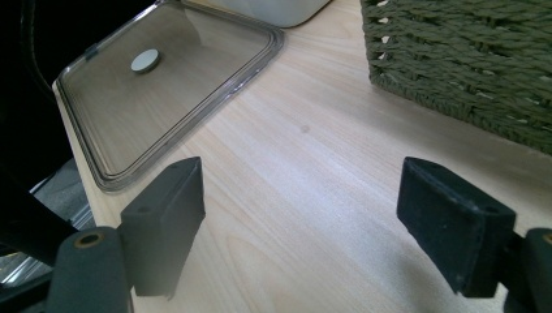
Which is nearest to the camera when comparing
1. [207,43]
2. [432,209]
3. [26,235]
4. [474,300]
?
[432,209]

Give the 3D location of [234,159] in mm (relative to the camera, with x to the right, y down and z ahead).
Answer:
(-27, 2, 191)

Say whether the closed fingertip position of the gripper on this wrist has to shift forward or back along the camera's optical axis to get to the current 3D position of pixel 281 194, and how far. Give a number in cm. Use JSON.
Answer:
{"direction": "forward", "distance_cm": 5.0}

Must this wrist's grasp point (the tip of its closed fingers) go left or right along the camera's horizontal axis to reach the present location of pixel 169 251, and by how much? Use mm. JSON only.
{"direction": "left", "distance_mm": 36}

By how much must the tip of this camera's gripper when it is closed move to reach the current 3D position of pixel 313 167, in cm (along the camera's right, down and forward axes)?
(1.3, -0.2, 5.3)

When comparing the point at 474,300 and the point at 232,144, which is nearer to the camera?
the point at 474,300

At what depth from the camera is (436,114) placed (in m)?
0.155

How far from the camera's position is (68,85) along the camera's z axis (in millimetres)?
376

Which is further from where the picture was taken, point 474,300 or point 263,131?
point 263,131

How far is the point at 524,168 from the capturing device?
0.124m

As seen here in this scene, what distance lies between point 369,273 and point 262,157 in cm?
9.3

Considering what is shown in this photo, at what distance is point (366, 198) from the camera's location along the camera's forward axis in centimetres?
14.3

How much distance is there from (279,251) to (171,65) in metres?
0.239

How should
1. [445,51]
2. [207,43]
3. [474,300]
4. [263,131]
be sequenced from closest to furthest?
1. [474,300]
2. [445,51]
3. [263,131]
4. [207,43]

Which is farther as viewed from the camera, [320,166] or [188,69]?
[188,69]

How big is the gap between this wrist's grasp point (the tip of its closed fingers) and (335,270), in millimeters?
51

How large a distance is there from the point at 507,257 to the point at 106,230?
0.306 ft

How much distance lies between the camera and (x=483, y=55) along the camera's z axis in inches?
4.52

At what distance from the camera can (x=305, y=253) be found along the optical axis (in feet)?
0.456

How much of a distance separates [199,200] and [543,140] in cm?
14.5

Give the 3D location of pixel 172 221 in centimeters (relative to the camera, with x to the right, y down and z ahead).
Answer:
(-2.7, 1.7, 7.3)

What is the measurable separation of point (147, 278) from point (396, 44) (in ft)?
0.491

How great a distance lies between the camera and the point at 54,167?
135.5cm

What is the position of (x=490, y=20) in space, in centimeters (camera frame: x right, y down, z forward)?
(8.0, -5.1, 10.5)

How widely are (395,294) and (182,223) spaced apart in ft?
0.301

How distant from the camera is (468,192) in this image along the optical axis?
0.072m

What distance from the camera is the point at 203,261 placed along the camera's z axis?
157 mm
